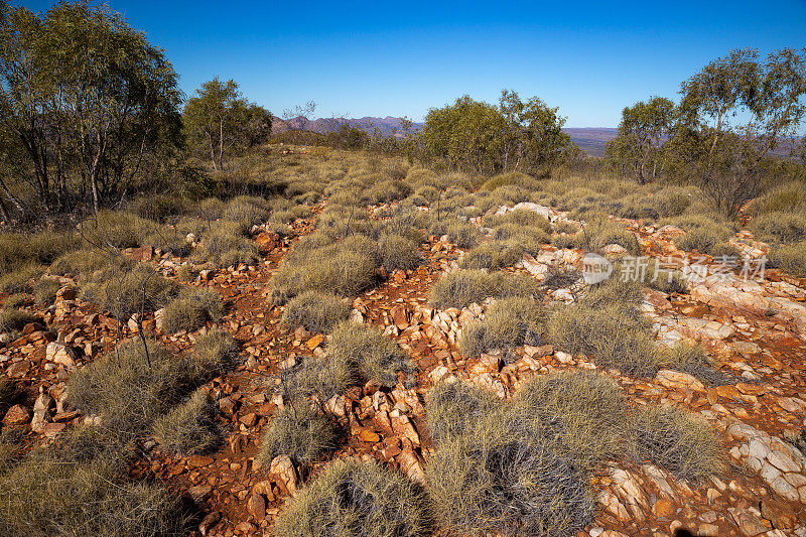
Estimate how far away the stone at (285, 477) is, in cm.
246.7
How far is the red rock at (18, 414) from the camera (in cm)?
287.5
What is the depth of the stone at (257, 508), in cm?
225.8
